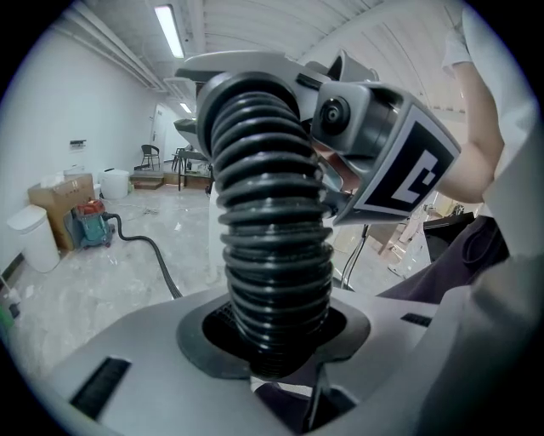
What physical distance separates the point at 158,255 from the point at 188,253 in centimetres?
28.2

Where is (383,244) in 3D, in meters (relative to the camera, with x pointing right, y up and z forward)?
(2.114, -0.451, 1.920)

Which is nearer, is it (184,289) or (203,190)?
(184,289)

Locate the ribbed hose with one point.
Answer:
[273,256]

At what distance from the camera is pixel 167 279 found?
0.780 metres

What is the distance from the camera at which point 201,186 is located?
2998mm

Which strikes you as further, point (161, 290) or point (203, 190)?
point (203, 190)

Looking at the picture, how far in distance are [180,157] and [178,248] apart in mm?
2124

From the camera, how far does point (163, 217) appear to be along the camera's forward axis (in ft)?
4.791

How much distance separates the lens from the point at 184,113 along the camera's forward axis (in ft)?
14.631

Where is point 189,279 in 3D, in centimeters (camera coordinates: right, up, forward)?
(-63.3, -46.1, 85.6)

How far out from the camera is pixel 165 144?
3.715 metres

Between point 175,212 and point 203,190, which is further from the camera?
point 203,190

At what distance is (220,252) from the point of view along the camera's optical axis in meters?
1.031

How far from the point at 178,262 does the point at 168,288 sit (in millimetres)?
266

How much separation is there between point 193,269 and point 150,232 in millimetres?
791

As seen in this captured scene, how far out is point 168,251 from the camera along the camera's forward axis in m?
1.021

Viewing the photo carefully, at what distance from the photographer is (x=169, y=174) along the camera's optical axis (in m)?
2.610
